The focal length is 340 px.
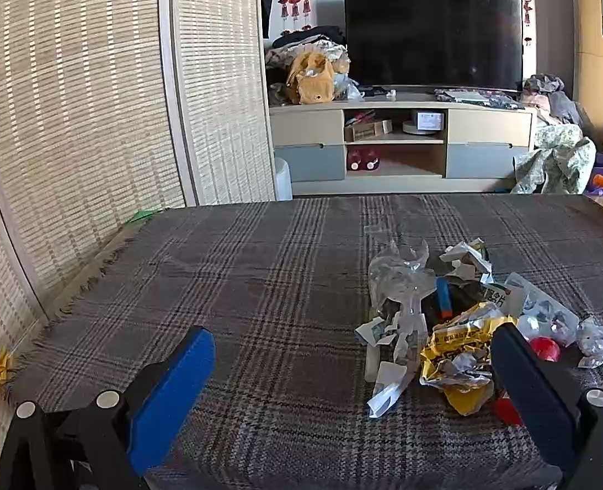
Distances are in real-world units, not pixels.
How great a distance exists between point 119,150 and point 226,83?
15.76 inches

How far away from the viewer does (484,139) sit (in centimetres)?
143.0

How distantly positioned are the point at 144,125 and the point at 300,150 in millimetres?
1031

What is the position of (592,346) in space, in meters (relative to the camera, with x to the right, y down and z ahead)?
(0.276, 0.105, 0.228)

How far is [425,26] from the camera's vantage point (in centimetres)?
153.8

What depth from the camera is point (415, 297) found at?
1.047 ft

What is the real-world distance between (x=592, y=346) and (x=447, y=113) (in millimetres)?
1447

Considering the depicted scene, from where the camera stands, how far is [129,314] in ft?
1.357

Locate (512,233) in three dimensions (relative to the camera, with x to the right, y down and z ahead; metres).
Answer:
(0.338, -0.016, 0.472)

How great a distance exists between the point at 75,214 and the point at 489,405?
0.800 meters

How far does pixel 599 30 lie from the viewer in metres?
1.044

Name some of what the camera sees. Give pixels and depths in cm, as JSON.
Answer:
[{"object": "TV", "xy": [435, 37], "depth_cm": 155.6}, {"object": "plaid tablecloth", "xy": [255, 296], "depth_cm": 42.4}, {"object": "bamboo folding screen", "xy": [79, 97], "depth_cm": 54.6}, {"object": "yellow wrapper", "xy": [457, 346], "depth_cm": 24.4}]

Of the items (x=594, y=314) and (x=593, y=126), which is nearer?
(x=594, y=314)

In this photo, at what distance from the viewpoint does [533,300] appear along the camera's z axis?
30.5cm

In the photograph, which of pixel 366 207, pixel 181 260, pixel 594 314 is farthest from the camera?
pixel 366 207

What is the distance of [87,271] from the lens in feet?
1.735

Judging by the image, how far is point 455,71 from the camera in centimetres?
162.6

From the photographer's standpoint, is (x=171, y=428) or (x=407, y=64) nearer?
(x=171, y=428)
